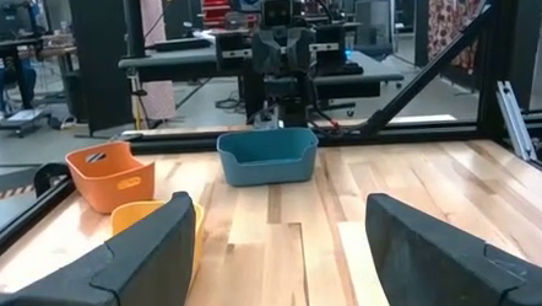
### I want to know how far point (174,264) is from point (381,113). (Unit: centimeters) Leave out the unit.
70.1

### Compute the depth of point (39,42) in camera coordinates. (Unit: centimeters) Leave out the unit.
391.1

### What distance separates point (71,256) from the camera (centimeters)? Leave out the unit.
45.0

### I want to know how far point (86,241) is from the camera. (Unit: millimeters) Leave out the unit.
477

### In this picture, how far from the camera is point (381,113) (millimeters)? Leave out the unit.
741

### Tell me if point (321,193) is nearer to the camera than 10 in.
no

